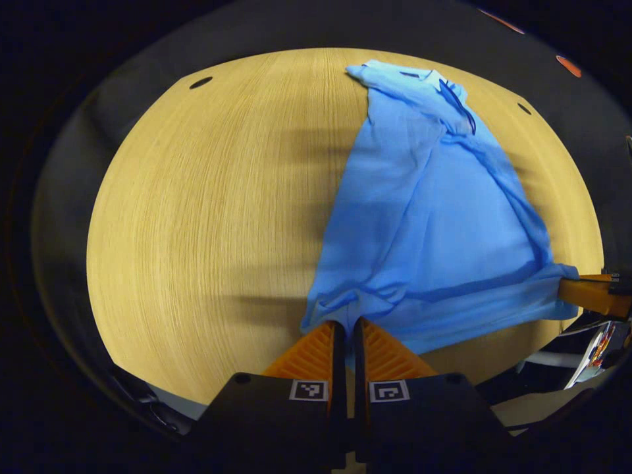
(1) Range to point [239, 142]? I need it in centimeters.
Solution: 22.7 centimeters.
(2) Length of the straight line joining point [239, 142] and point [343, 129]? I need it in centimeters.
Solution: 12.9 centimeters.
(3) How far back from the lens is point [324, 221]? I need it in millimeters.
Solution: 192 millimeters.
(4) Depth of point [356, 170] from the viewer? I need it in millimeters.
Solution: 201 millimeters.
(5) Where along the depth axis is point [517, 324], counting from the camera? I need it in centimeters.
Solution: 13.6 centimeters.
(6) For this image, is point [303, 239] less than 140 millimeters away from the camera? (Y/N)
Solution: N.
